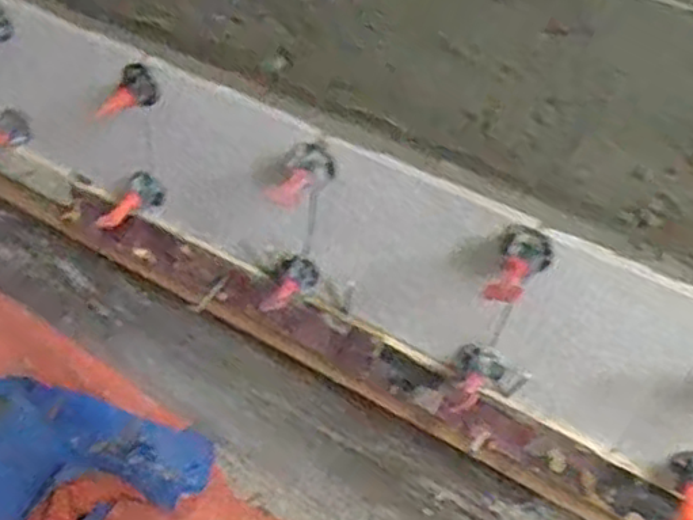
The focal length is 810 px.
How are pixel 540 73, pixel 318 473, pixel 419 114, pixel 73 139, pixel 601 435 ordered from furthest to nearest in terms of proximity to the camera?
pixel 318 473
pixel 73 139
pixel 601 435
pixel 419 114
pixel 540 73

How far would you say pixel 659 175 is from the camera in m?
0.460

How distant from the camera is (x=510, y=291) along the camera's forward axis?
486mm

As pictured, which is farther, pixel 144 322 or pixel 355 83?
pixel 144 322

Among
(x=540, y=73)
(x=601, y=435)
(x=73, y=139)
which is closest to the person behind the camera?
(x=540, y=73)

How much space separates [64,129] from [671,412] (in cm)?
52.5

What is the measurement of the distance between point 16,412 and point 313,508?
0.392 m

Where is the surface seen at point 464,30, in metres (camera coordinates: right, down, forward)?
(0.064, -0.126, 0.463)

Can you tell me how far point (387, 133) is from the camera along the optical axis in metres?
0.531

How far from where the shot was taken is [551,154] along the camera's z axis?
48.4cm

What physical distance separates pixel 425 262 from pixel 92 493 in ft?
1.663

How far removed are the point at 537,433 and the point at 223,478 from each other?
0.459 metres

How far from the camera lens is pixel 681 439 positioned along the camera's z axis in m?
0.539

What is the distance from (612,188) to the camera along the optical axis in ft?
1.580

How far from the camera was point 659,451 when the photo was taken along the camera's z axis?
55.2 centimetres

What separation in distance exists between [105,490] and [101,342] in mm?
183

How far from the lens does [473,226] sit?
530mm

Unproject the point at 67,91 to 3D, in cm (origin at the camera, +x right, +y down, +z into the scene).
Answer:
(-24.0, -14.5, 67.8)

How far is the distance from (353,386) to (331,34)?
0.321m

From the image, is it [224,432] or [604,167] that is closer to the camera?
[604,167]

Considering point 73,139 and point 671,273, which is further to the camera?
point 73,139

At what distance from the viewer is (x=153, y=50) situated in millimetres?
609

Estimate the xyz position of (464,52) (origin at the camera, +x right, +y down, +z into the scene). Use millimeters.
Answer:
(65, -117, 471)
